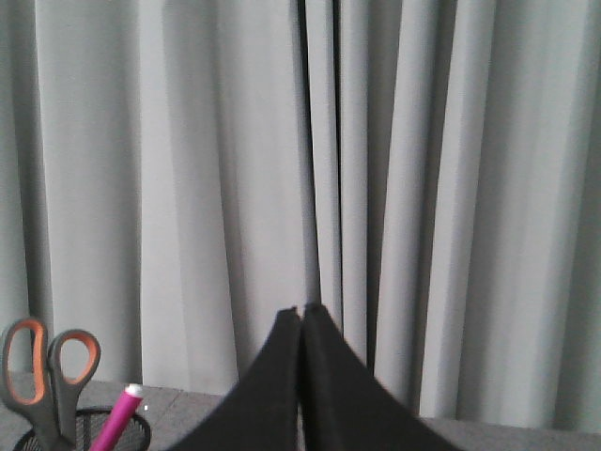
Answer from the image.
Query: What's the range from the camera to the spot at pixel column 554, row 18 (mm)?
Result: 484 mm
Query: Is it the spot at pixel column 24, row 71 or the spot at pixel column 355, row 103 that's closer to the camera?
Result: the spot at pixel column 355, row 103
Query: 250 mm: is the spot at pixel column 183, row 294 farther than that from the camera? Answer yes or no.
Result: yes
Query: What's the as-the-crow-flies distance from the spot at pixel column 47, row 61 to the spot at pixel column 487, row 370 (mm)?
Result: 654 mm
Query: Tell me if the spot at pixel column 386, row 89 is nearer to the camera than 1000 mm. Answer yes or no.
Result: yes
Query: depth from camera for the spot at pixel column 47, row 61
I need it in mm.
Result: 553 mm
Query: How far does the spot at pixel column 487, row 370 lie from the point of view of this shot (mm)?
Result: 577 mm
